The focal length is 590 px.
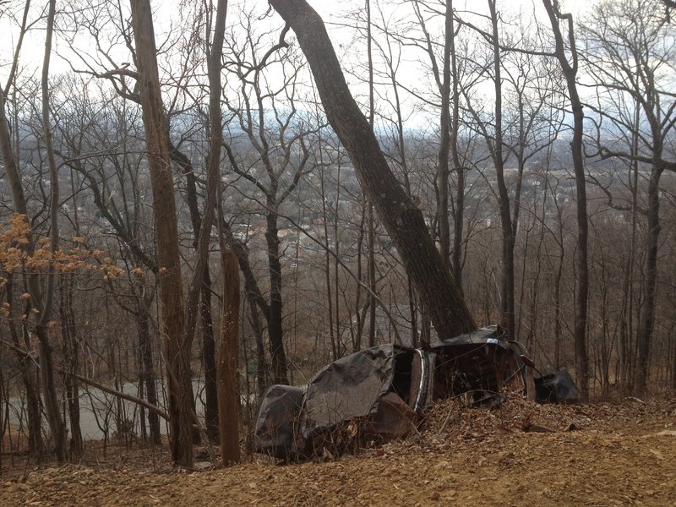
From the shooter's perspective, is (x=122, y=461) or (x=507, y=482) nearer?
(x=507, y=482)

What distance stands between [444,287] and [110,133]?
12.2 metres

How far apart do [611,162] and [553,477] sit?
19.6m

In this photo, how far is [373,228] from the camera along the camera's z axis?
15.9 m

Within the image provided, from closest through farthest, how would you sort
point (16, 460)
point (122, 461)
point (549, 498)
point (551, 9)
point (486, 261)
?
point (549, 498) < point (122, 461) < point (551, 9) < point (16, 460) < point (486, 261)

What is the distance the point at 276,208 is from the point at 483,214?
37.0 ft

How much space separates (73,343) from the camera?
566 inches

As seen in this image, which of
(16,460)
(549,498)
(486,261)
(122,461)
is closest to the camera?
(549,498)

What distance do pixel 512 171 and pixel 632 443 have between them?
2038 centimetres

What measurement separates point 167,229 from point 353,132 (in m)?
2.77

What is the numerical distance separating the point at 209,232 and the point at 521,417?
4.69 m

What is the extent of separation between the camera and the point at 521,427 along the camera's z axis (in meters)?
5.38

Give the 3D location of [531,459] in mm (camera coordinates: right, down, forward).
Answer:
(1261, 1344, 3879)

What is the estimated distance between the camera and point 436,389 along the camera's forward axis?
6.62 meters

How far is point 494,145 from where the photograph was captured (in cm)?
1730

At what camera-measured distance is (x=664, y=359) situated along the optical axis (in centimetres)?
2258

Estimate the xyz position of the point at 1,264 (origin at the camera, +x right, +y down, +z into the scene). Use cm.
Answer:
(-374, 13, 659)

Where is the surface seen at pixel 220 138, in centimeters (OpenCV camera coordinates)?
(-168, -166, 852)

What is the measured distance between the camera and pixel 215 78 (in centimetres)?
844

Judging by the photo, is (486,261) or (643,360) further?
(486,261)

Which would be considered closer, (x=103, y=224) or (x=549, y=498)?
(x=549, y=498)

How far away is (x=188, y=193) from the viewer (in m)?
13.6

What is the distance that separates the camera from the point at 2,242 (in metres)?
5.40
